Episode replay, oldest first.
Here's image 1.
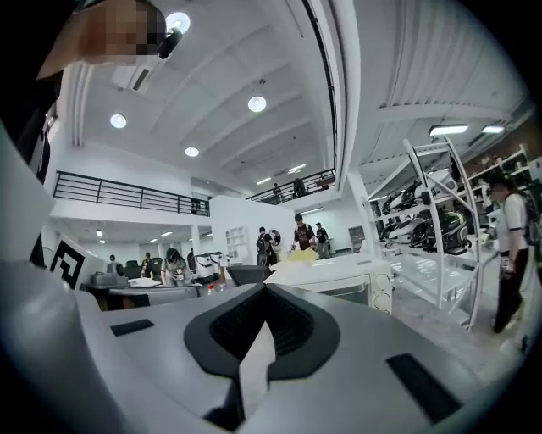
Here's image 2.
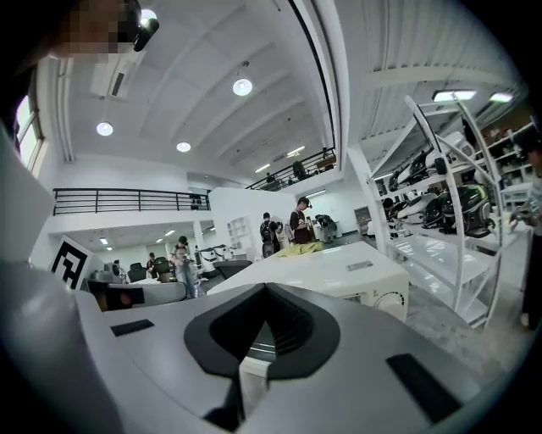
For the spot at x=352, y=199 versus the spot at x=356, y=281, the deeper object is the spot at x=352, y=199.
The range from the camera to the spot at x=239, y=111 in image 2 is 3.76 m.
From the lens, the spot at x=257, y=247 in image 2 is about 4.20 m away.
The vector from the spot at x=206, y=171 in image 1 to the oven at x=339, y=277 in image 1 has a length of 6.52 m.
